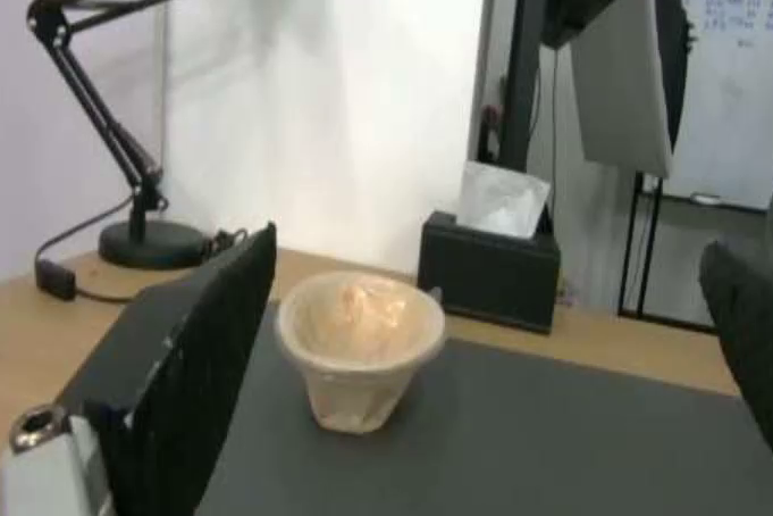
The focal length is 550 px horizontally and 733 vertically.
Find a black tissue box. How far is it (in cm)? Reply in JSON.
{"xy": [489, 272], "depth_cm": 77.3}
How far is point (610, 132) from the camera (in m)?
2.00
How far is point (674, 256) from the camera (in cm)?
285.4
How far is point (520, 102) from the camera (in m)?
1.02
